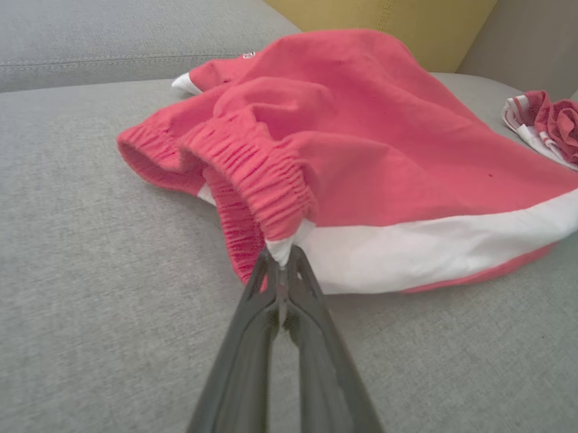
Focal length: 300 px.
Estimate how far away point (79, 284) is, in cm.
12.2
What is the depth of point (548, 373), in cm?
13.9
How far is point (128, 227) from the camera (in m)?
0.14
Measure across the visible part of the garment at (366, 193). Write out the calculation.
Actual size ≈ 24.2 cm
Edges: (193, 69), (485, 278)
Size in pixels = sqrt((485 - 193)^2 + (278 - 69)^2) = 359 px
